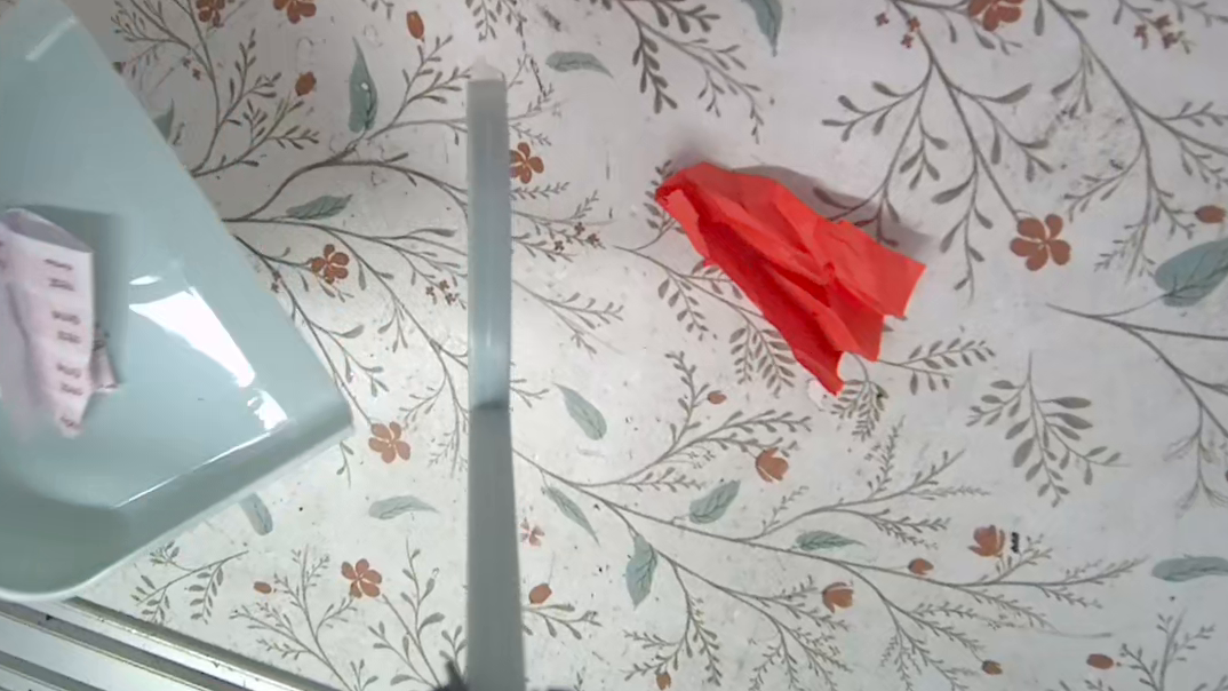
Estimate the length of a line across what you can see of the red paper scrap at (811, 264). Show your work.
Actual span: about 8.2 cm
Edges: (713, 166), (882, 335)
Apparent span = sqrt((882 - 713)^2 + (335 - 166)^2) = 239 px
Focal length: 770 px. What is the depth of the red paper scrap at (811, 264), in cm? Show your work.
Distance from the camera = focal length * actual span / apparent span = 770 * 8.2 / 239 = 26.4 cm
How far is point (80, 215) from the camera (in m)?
0.211
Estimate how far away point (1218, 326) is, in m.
0.256
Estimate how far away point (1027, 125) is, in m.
0.255
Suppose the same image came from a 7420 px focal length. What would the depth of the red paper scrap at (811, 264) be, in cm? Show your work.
Distance from the camera = focal length * actual span / apparent span = 7420 * 8.2 / 239 = 254.6 cm
